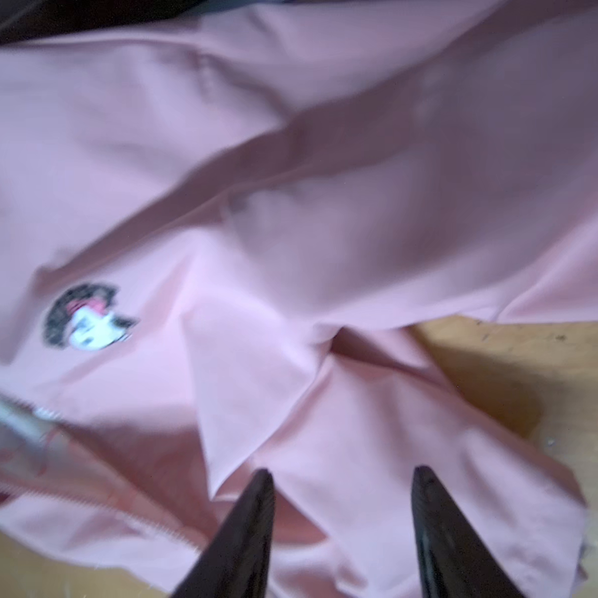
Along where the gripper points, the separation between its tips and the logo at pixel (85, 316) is 3.7 inches.
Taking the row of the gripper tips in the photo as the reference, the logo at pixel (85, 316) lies above it.
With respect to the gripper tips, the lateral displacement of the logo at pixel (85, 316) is 5.2 inches left.
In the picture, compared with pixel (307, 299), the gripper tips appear lower.
